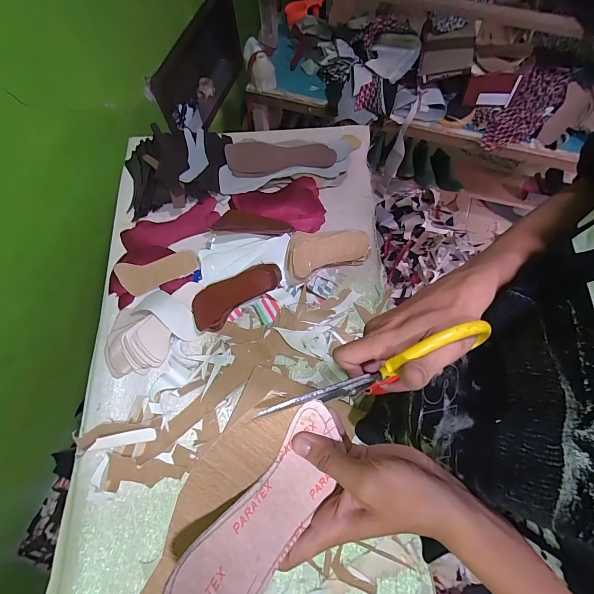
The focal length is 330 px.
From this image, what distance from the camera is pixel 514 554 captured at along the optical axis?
0.797 ft

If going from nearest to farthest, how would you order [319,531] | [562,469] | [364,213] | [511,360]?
[562,469] → [319,531] → [511,360] → [364,213]

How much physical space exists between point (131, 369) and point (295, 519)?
20.63 inches

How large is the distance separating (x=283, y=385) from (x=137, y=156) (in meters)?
0.62

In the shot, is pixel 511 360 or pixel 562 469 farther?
pixel 511 360

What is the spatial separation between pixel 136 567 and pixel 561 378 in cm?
67.5

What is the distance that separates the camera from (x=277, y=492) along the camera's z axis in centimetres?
24.7

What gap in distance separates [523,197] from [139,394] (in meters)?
1.60

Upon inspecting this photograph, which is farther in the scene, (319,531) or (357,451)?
(357,451)

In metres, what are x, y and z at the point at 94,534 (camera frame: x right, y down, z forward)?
(-0.343, 0.403, 0.566)

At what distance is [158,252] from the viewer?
744 mm

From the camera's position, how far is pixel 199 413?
2.063 ft

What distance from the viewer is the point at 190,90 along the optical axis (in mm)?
1400

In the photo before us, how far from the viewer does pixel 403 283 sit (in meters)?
1.53

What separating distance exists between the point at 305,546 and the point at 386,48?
4.209 ft

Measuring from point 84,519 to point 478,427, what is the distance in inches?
25.94

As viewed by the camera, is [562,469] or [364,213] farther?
[364,213]

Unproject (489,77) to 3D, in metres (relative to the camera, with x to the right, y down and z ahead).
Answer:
(0.526, -0.599, 0.909)

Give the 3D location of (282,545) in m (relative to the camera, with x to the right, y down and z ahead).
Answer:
(-0.010, 0.173, 0.231)

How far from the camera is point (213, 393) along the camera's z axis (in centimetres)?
63.7

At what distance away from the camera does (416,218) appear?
1.58 m

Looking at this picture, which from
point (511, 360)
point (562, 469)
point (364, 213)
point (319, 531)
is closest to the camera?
point (562, 469)

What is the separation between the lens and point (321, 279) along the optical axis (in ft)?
2.37
